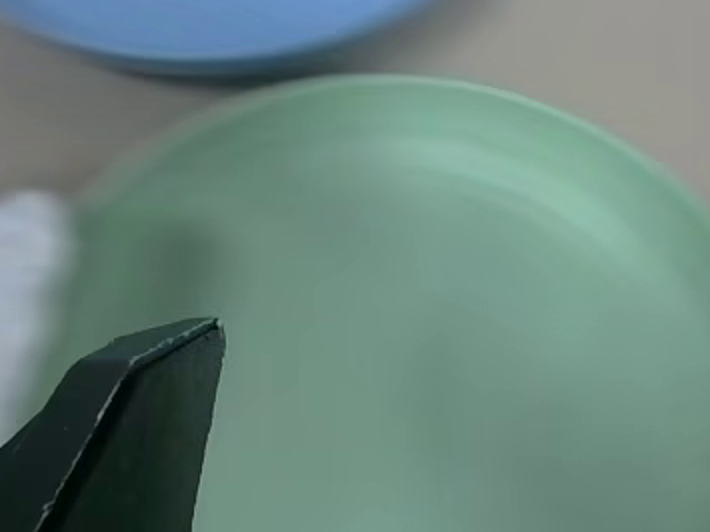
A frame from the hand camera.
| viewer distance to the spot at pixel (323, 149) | 0.218 m |
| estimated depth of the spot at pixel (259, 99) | 0.209 m |
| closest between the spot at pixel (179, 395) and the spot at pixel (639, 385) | the spot at pixel (179, 395) |
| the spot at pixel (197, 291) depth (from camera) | 0.201 m |
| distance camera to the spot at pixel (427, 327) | 0.204 m |
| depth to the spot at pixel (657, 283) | 0.209 m |
